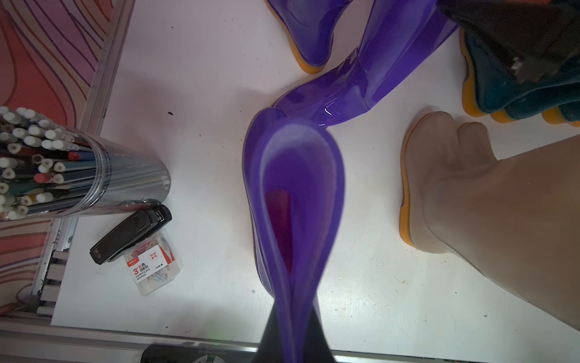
How far is the stapler at (131, 233) from me, looking through this camera, in inches? Format: JSON
Answer:
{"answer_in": 11.2}
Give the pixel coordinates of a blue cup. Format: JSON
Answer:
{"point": null}
Need depth of the paper-clip box at (153, 263) from the camera. Answer in inches. Format: JSON
Answer:
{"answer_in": 11.9}
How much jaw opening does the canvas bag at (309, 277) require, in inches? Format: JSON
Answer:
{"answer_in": null}
